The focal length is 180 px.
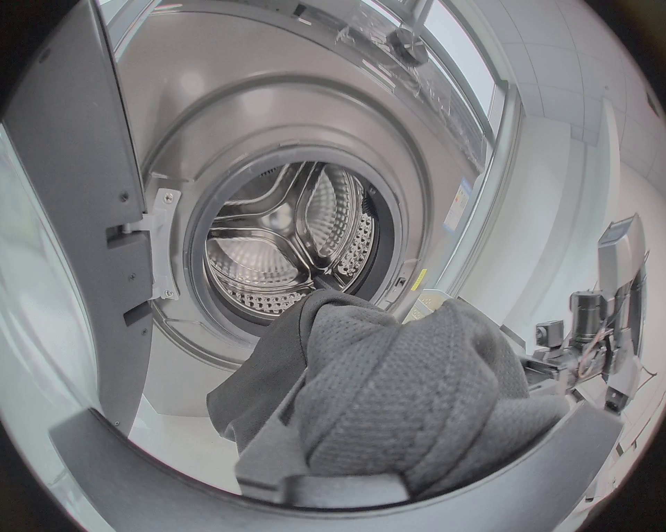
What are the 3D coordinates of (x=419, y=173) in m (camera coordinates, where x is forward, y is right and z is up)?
(0.240, 0.131, 0.140)

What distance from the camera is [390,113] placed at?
0.174 metres

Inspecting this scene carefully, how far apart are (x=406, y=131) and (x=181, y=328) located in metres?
0.409

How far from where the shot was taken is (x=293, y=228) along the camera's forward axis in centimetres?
49.6

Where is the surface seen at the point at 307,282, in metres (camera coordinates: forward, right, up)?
(0.597, -0.087, -0.057)

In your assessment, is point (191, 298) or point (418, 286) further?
point (418, 286)

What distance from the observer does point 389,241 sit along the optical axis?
0.966 feet

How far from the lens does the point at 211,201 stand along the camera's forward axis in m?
0.150

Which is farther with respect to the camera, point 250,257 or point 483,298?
point 483,298

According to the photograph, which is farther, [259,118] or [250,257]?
[250,257]

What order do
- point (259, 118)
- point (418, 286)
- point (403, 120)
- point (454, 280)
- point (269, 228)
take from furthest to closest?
point (454, 280) > point (269, 228) > point (418, 286) > point (403, 120) > point (259, 118)

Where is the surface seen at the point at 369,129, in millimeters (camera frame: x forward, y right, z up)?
(183, 43, 164)

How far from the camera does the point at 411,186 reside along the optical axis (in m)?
0.250

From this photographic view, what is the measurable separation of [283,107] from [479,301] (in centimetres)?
254.6

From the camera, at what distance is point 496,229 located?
1.655 m

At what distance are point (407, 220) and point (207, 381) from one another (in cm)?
45.5

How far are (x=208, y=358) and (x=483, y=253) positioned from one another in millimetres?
2568

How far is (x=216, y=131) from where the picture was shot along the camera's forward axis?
0.409 feet

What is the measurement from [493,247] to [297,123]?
97.27 inches

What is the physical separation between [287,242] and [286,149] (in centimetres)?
37.2

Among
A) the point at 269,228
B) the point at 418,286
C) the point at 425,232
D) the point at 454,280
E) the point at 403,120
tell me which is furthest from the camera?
the point at 454,280

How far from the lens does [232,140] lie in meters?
0.136

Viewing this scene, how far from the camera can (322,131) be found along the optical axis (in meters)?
0.166
